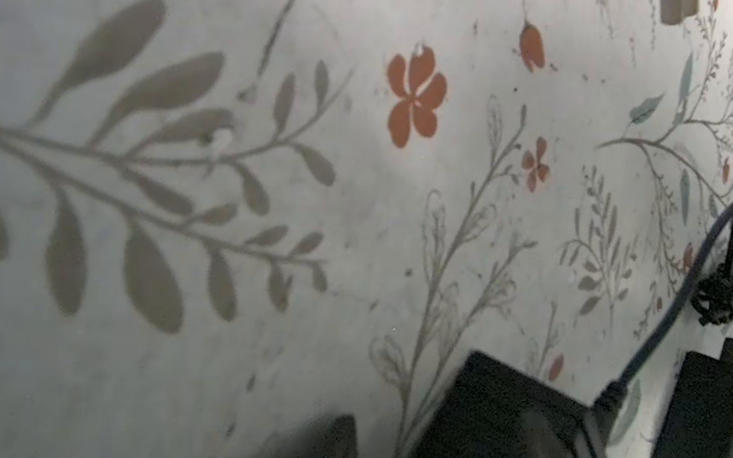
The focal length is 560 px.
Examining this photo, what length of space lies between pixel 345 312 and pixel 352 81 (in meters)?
0.036

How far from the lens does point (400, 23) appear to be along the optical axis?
0.095 meters

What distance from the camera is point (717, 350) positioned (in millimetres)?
270

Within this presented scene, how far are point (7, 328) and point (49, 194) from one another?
0.014 metres

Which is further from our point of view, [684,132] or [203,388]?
[684,132]

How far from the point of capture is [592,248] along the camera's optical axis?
160mm

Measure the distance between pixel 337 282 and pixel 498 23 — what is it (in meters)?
0.060

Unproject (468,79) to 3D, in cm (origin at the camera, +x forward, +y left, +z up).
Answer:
(10.9, -2.1, 2.8)

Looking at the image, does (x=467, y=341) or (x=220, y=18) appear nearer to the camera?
(x=220, y=18)

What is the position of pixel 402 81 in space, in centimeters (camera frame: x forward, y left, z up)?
(9.8, -0.7, 2.5)

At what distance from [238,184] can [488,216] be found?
0.198ft

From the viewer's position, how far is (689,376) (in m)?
0.231

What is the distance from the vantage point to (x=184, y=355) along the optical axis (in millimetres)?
82

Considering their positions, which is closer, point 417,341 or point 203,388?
point 203,388

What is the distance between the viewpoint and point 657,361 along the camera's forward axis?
21.5cm

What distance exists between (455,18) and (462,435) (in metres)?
0.076

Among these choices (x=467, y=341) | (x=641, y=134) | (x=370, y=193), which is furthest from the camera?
(x=641, y=134)

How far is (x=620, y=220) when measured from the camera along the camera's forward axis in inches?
6.71

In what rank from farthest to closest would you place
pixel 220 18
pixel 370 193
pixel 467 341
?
pixel 467 341, pixel 370 193, pixel 220 18

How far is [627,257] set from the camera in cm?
17.9

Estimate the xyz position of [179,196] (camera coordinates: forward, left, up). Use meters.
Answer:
(0.076, 0.024, 0.005)

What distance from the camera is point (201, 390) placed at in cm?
8.5
